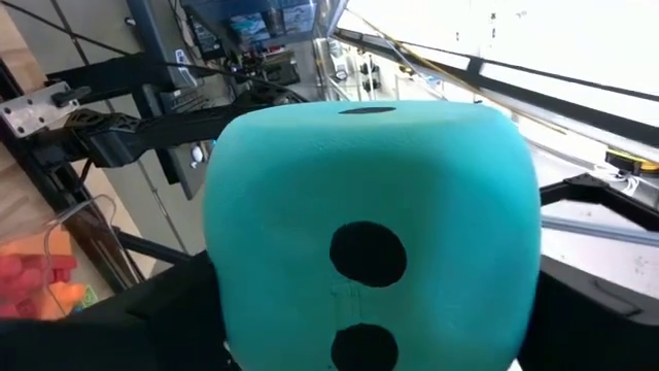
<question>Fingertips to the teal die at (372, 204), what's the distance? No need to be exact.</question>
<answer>about 4 centimetres</answer>
